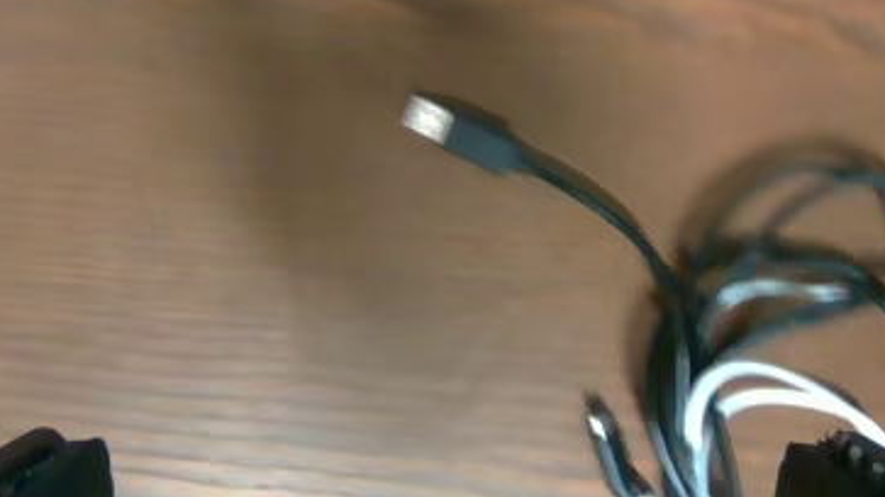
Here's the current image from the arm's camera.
Point to a plug, then give the depth in mm. Return JSON. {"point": [457, 127], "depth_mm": 284}
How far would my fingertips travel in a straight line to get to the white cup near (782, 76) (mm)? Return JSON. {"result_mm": null}
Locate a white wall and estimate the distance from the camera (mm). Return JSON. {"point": null, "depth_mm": null}
